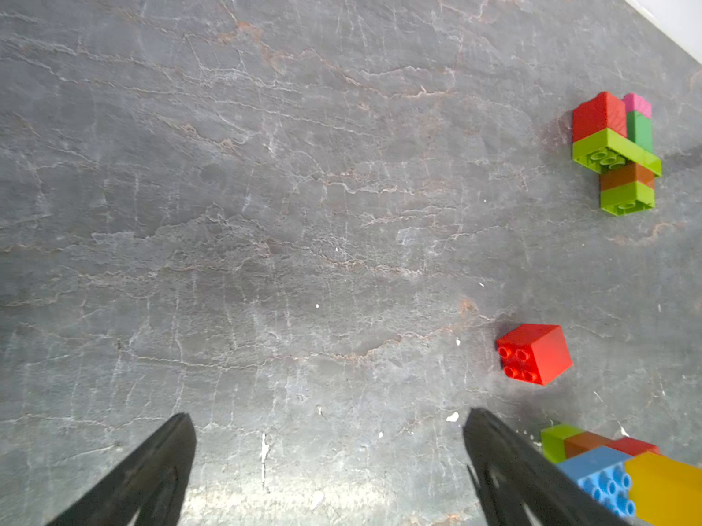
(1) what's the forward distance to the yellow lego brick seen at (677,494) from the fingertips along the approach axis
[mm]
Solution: 41
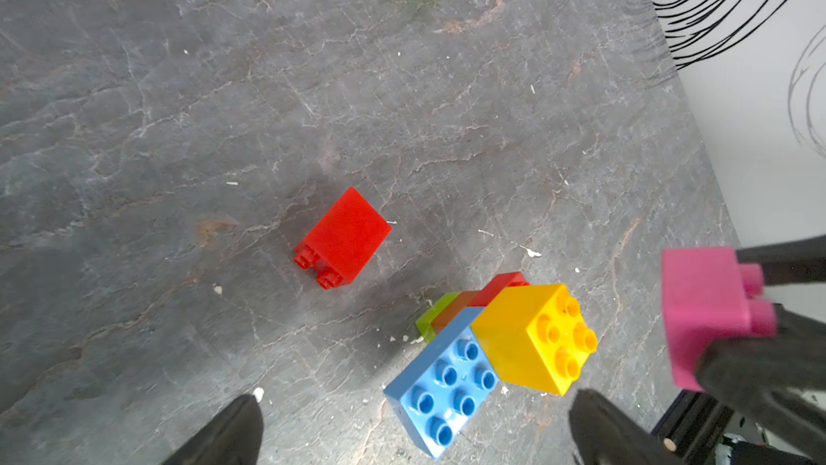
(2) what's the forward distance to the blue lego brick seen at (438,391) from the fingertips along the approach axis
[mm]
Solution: 44
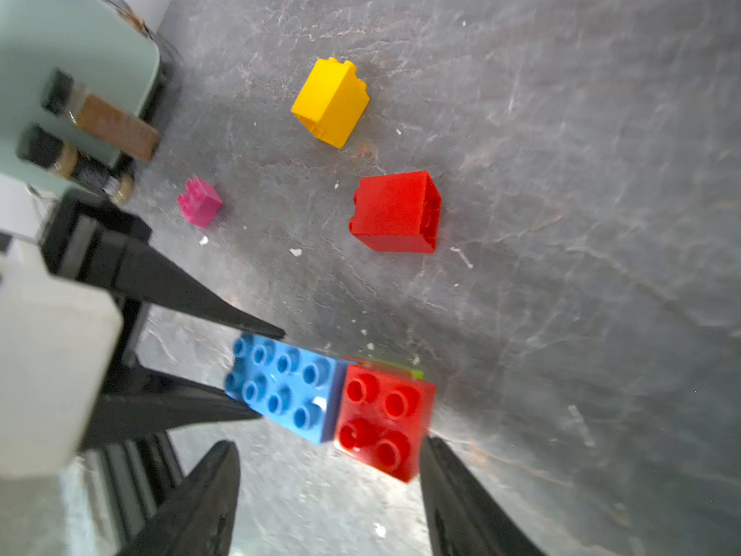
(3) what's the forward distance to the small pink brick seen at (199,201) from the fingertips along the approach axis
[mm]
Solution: 218
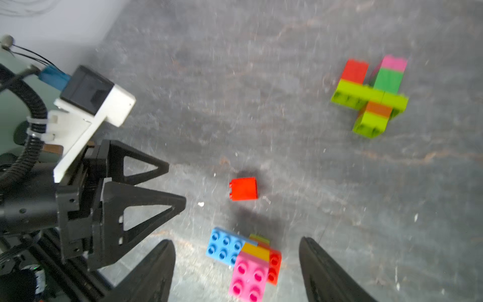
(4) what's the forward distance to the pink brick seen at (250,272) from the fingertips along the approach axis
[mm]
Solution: 31
